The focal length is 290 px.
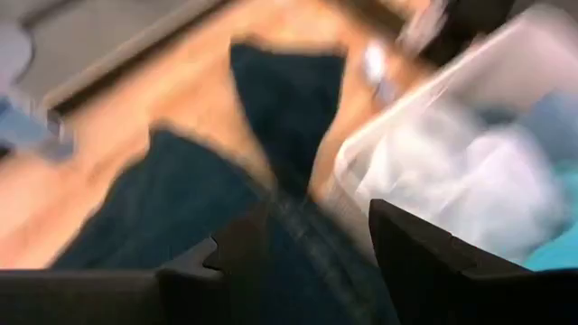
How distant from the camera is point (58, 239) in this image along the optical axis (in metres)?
0.391

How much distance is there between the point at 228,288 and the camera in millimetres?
61

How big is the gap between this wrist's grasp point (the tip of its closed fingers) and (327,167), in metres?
0.378

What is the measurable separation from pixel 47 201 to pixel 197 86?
28.2cm

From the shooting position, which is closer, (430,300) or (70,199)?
(430,300)

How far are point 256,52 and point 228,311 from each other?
1.563 ft

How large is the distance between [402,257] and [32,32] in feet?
2.290

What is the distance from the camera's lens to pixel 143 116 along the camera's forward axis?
47.7cm

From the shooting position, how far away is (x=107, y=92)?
0.481m

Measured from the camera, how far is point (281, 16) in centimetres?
60.7

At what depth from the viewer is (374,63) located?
0.569 m

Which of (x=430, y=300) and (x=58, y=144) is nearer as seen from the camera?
(x=430, y=300)

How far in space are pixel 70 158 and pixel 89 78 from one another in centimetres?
13.7

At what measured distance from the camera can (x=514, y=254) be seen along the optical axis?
9.20 inches

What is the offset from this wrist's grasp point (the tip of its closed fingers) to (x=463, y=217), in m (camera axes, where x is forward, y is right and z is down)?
(0.130, 0.132, 0.023)

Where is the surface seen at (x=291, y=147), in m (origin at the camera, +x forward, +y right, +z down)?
(0.450, -0.001, -0.028)

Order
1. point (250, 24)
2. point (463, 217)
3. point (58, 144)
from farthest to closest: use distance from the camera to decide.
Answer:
point (250, 24) > point (58, 144) > point (463, 217)

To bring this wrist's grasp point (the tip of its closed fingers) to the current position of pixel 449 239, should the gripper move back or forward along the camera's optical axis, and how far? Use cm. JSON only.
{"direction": "back", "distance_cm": 3.7}

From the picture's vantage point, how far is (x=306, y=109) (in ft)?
1.604

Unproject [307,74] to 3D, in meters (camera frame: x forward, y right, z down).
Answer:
(0.503, 0.027, -0.157)

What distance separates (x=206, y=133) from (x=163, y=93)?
10.7 centimetres

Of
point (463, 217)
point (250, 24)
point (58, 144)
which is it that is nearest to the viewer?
point (463, 217)

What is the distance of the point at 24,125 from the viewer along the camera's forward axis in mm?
342

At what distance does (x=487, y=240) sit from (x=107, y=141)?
50.7cm

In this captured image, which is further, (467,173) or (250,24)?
(250,24)

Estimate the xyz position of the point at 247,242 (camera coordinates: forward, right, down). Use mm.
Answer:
(75, -11, 20)

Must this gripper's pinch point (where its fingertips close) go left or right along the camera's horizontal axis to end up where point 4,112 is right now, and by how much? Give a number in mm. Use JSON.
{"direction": "left", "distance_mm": 321}
